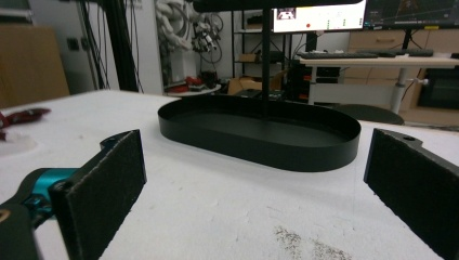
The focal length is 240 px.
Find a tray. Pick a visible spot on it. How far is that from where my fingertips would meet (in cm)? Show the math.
Where the fingertips would meet: at (247, 143), depth ~ 11.2 cm
Tray: at (260, 132), depth ~ 35.6 cm
Forward = object depth - fingertip depth = 35.6 - 11.2 = 24.4 cm
Right of the fingertips ~ 3.8 cm
Down from the fingertips ~ -0.2 cm
Distance = sqrt(forward**2 + right**2 + down**2) = sqrt(24.4**2 + 3.8**2 + (-0.2)**2) = 24.7 cm
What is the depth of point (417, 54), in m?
1.384
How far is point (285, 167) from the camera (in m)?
0.251
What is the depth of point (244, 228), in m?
0.177
